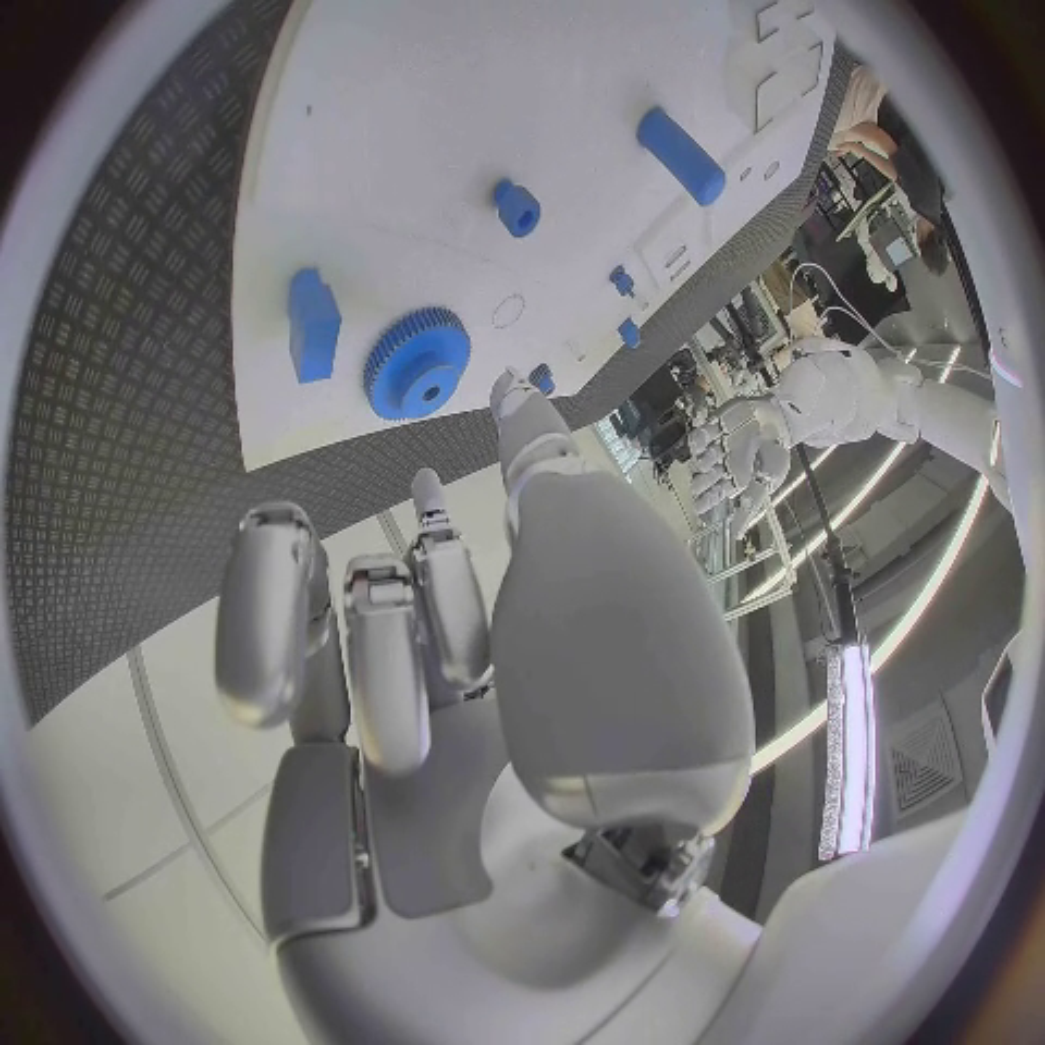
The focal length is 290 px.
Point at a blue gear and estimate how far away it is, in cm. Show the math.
Location: (423, 358)
Edges: (374, 408), (460, 322)
Size in the image = √((460 - 374)² + (408 - 322)²) = 122 px
Physical size ≈ 5.7 cm
Depth = focal length × physical size / size in the image = 290 × 5.7 / 122 = 13.5 cm
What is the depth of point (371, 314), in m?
0.107
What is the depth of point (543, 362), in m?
0.262
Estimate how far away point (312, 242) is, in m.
0.064
